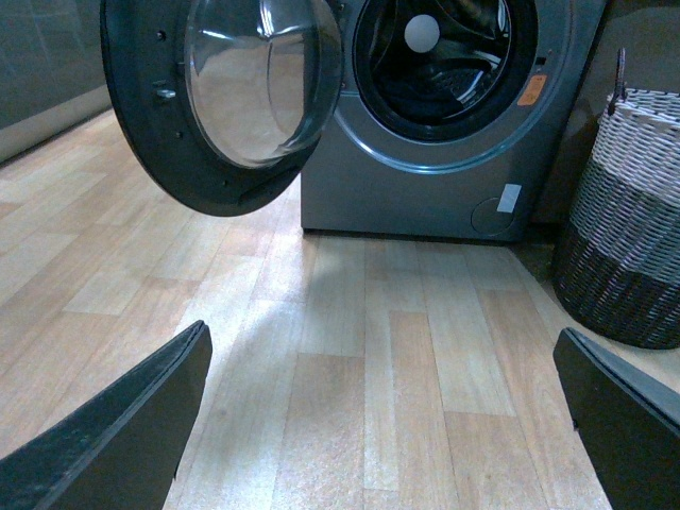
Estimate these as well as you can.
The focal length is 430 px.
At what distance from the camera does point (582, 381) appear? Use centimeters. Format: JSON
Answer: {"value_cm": 9.1}
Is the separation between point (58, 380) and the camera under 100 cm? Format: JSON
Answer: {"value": true}
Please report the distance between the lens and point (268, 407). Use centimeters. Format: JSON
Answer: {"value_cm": 69.7}
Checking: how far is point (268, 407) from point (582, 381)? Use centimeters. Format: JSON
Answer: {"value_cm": 66.5}
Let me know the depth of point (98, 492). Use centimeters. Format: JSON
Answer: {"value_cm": 6.3}
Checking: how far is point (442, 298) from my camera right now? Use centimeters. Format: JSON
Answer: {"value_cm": 96.7}
